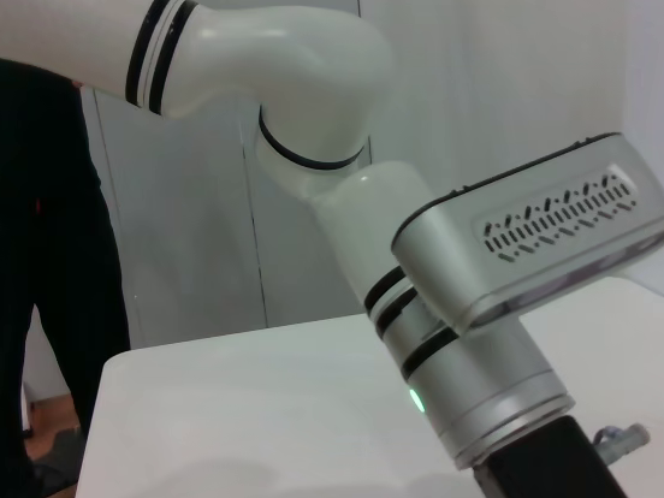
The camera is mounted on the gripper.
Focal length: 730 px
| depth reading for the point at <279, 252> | 217.7 centimetres |
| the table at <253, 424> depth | 59.0 centimetres |
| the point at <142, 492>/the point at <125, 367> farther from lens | the point at <125, 367> |
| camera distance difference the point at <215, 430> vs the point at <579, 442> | 28.2 centimetres |
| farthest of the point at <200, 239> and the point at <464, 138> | the point at <200, 239> |
